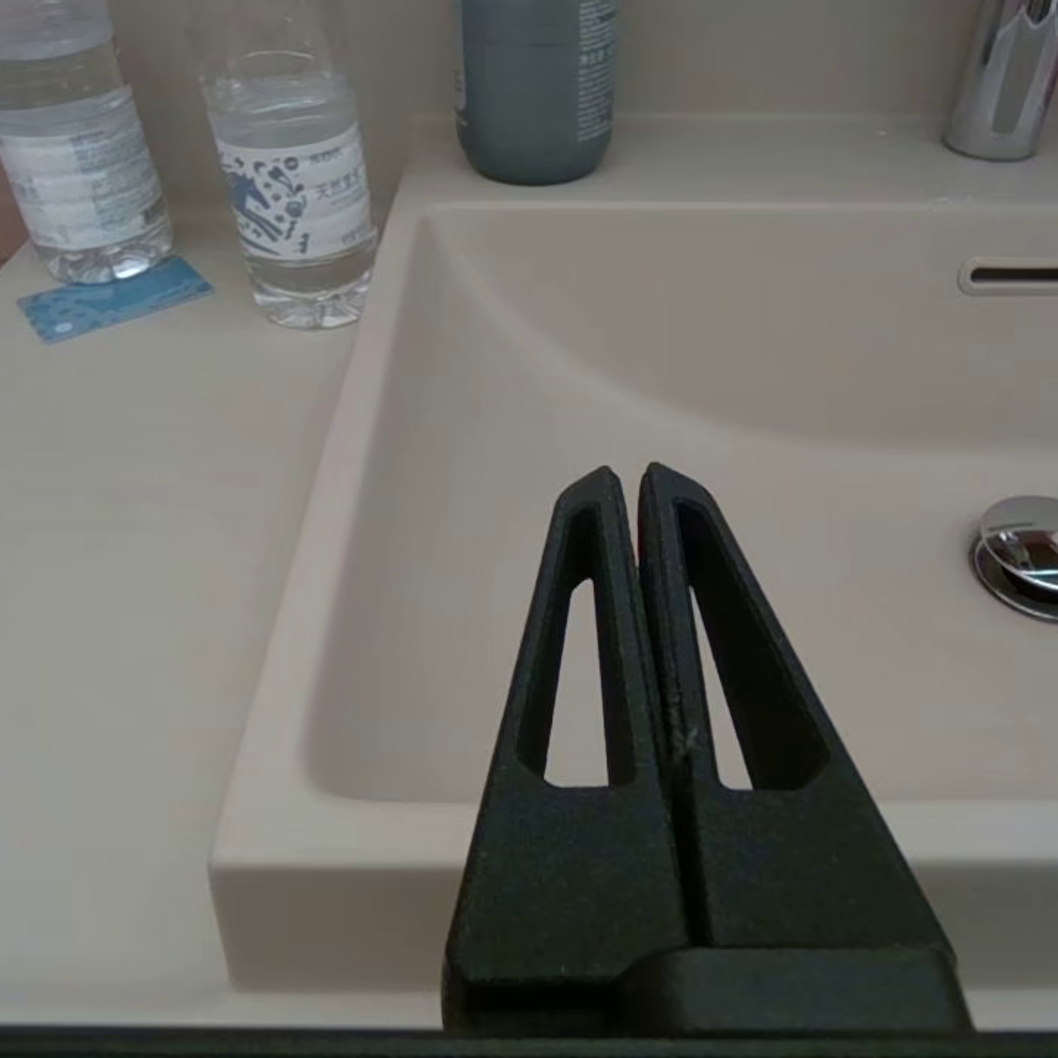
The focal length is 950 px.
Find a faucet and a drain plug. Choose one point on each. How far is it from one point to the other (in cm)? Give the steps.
Faucet: pixel (1010, 122), depth ≈ 46.4 cm
Drain plug: pixel (1055, 560), depth ≈ 41.5 cm
Gap across the image ≈ 21.6 cm
Depth gap = 46.4 - 41.5 = 4.9 cm
Distance = sqrt(gap across the image^2 + depth gap^2) = sqrt(21.6^2 + 4.9^2) = 22.1 cm
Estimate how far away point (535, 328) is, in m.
0.46
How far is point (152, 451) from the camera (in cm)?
38.8
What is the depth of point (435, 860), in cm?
19.0
